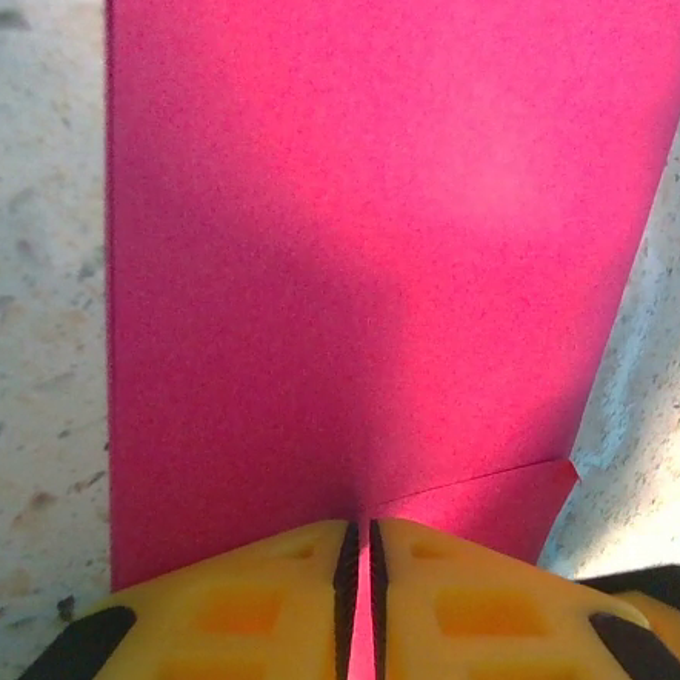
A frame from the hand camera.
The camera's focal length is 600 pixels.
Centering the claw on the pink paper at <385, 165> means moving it zero centimetres right and six centimetres up.
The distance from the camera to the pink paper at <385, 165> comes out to seven centimetres.
